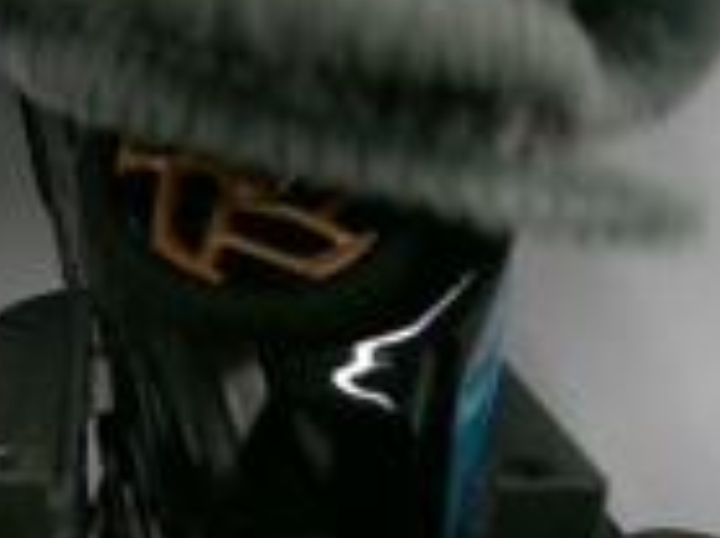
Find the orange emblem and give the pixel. (251, 214)
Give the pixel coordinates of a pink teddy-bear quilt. I'd need a view that shows the pink teddy-bear quilt, and this one doesn't.
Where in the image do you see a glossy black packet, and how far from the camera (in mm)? (277, 535), 66 millimetres
